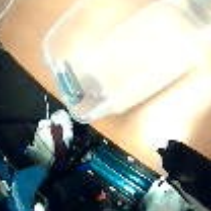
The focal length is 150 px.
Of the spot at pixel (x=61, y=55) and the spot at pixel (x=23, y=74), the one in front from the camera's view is the spot at pixel (x=61, y=55).
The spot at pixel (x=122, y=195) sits 49.8cm from the camera.
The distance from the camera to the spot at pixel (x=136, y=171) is 49.1cm.
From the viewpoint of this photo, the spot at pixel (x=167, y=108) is 41.8cm away.
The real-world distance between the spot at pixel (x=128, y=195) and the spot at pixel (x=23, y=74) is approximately 241.1cm.
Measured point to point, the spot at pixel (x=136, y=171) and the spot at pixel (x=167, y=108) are 24.6cm apart.
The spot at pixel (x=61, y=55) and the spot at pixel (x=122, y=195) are 51.2cm apart.
